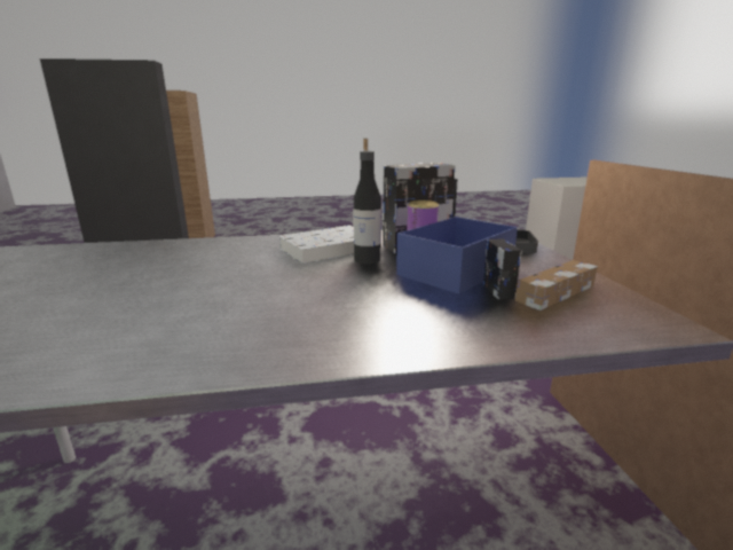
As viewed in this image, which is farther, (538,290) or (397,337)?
(538,290)

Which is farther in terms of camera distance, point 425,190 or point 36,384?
point 425,190

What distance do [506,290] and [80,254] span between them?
0.940 m

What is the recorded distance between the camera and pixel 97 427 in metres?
1.335

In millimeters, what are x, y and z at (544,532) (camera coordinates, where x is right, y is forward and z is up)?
(419, 993, -604)

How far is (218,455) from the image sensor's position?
1.224 metres

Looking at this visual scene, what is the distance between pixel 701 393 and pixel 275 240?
1040 mm

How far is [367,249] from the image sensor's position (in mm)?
898

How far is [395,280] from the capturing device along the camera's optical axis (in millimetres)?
817

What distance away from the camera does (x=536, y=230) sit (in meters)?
2.297

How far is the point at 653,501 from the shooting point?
106.7 centimetres

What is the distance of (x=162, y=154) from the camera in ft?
7.017

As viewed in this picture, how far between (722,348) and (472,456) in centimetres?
77.8

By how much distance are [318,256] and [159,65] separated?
5.772ft

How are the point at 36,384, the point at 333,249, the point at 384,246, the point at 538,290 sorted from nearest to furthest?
the point at 36,384
the point at 538,290
the point at 333,249
the point at 384,246

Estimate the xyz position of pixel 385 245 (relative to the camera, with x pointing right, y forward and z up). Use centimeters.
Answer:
(4.6, 102.3, 7.1)

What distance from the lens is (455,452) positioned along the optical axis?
123.3 cm
